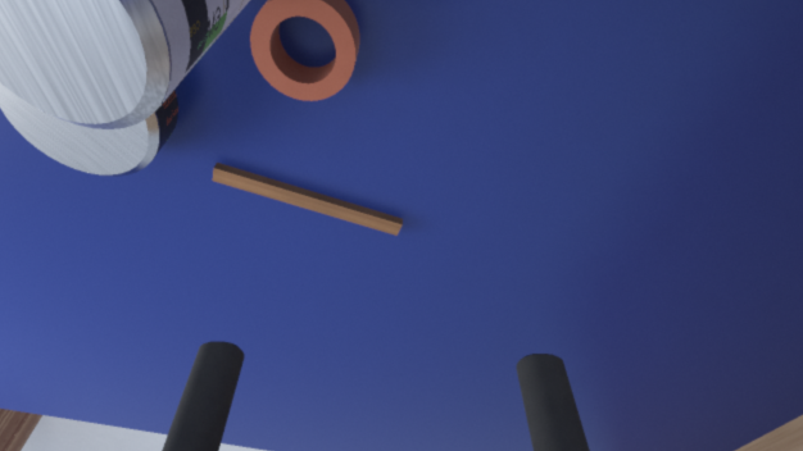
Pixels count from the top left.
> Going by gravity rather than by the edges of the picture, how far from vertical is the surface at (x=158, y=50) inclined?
approx. 45°
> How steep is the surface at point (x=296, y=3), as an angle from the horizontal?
approx. 0°
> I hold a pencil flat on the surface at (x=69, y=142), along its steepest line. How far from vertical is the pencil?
approx. 90°
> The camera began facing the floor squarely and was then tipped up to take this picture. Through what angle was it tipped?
approx. 42°
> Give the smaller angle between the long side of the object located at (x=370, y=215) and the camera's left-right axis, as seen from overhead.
approx. 20°
